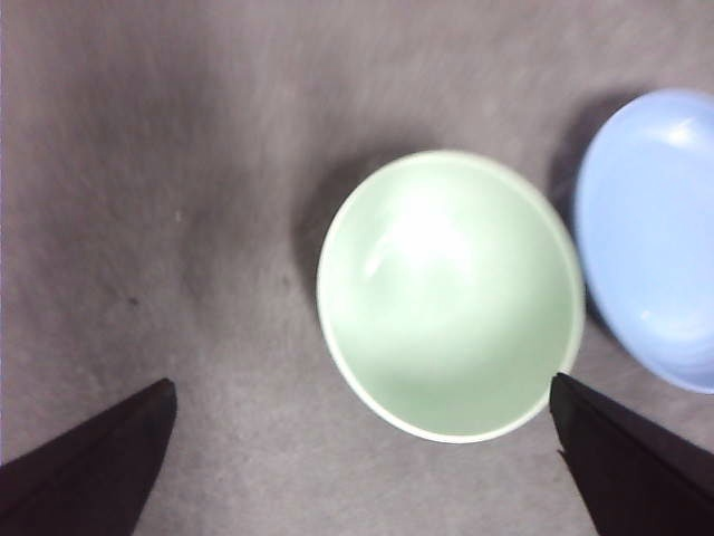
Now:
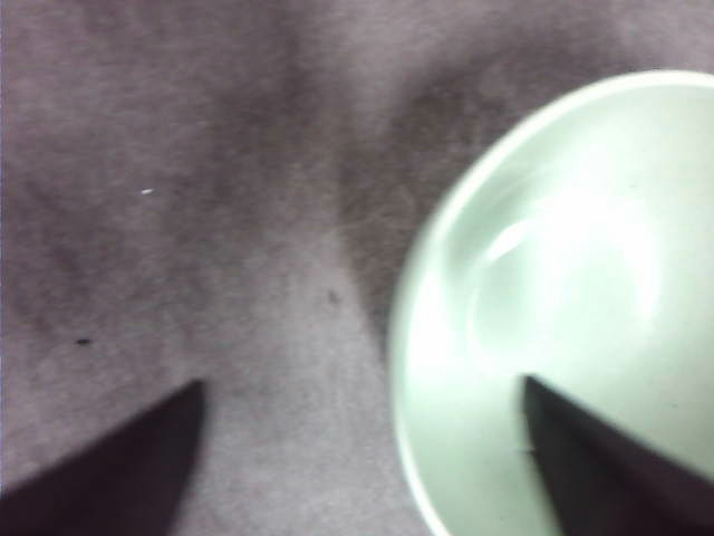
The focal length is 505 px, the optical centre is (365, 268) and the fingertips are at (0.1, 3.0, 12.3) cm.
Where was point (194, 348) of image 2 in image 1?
[201, 308]
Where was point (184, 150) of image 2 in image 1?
[200, 194]
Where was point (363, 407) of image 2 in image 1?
[305, 350]
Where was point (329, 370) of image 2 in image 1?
[284, 325]
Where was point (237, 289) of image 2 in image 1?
[228, 274]
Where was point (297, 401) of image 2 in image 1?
[263, 344]
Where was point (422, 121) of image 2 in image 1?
[335, 184]
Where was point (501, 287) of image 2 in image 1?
[383, 274]
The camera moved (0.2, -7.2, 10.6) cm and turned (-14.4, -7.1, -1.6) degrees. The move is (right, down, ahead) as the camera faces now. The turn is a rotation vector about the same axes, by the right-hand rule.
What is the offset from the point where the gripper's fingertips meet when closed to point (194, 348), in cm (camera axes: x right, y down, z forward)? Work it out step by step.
Same point in image 1: (201, 308)
Lens distortion: small
Without the rotation = (201, 308) rotated by (14.4, 7.1, 1.6) degrees = (267, 177)
Disparity in y = 177 - 348 = -171 px
Pixels from centre = 177 - 268 = -91 px
Depth = (focal length · move down - pixels from centre · move ahead) / disparity = (505 · (-7.2) - (-91) · 10.6) / (-171) = (-3636 - (-964.6)) / (-171) = -2671.4 / (-171) = 15.6 cm
Right of the camera = (x - centre x) · depth / focal length = (194 - 365) · 15.6 / 505 = -5.3 cm
Down from the camera = (y - centre y) · depth / focal length = (348 - 268) · 15.6 / 505 = 2.5 cm
Offset = (right, down, depth) - fingertips = (-5.3, 2.5, 15.6) - (0.1, 3.0, 12.3) = (-5.4, -0.5, 3.3) cm
If I closed now, would that point be between the fingertips? no
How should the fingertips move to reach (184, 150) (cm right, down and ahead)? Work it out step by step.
Same point in image 1: (200, 194)
Lens distortion: small
Without the rotation = (200, 194) rotated by (14.4, 7.1, 1.6) degrees = (262, 57)
Disparity in y = 57 - 150 = -93 px
Pixels from centre = 57 - 268 = -211 px
Depth = (focal length · move down - pixels from centre · move ahead) / disparity = (505 · (-7.2) - (-211) · 10.6) / (-93) = (-3636 - (-2236.6)) / (-93) = -1399.4 / (-93) = 15.0 cm
Right of the camera = (x - centre x) · depth / focal length = (184 - 365) · 15.0 / 505 = -5.4 cm
Down from the camera = (y - centre y) · depth / focal length = (150 - 268) · 15.0 / 505 = -3.5 cm
Offset = (right, down, depth) - fingertips = (-5.4, -3.5, 15.0) - (0.1, 3.0, 12.3) = (-5.5, -6.5, 2.7) cm
If I closed now, would that point be between the fingertips? no
